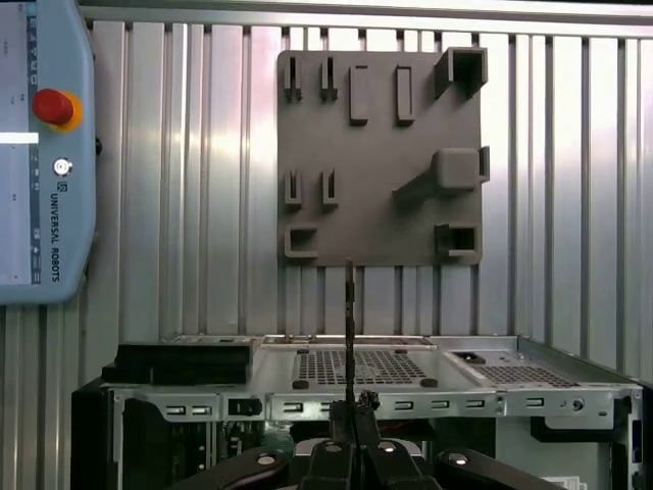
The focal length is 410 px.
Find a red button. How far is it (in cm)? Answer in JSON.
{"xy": [51, 104], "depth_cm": 33.9}
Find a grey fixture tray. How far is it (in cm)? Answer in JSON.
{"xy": [384, 165], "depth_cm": 40.7}
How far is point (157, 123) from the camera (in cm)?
40.4
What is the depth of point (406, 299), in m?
0.414
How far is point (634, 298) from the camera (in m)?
0.423
